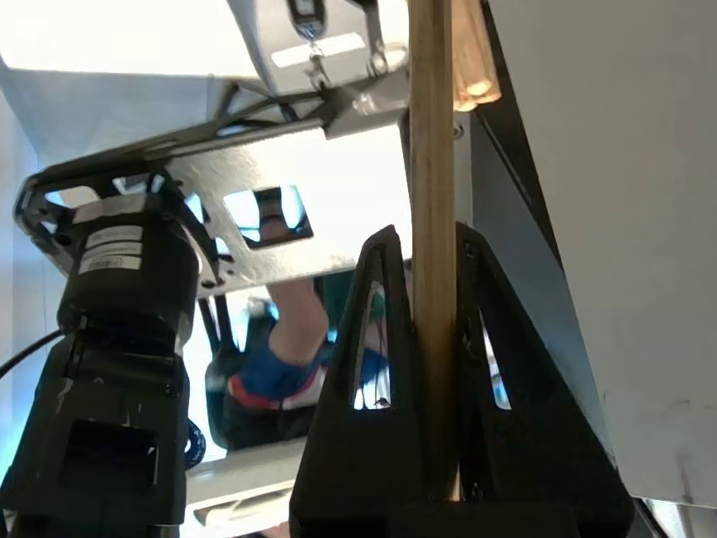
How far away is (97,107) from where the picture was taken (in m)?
1.175

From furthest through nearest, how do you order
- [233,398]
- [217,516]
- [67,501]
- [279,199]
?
[233,398]
[217,516]
[279,199]
[67,501]

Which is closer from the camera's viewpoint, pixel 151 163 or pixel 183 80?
pixel 151 163

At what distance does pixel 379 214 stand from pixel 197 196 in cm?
13.1

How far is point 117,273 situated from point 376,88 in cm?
20.3

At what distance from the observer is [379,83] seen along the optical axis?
0.347 meters

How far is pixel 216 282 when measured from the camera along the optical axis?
1.431 feet

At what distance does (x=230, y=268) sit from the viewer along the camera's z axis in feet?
1.434

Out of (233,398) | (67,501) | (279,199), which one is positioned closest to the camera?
(67,501)

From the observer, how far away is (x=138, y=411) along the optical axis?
0.316 meters

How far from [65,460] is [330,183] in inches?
9.06

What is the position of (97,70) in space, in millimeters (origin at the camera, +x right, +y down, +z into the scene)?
(-521, -394, 1075)

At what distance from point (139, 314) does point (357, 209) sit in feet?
0.542

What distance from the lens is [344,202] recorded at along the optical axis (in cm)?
39.1

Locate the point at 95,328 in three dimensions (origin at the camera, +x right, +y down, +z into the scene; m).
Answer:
(-0.166, 0.038, 0.340)

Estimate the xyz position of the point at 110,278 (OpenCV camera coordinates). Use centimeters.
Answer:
(-15.7, 0.6, 34.0)

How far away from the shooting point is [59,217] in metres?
0.379

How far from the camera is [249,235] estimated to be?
0.412m

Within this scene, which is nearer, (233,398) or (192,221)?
(192,221)

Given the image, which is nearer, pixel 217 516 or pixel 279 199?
pixel 279 199

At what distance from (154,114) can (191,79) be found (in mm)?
146

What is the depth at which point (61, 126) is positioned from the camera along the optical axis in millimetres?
1213

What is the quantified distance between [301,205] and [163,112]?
96.8cm
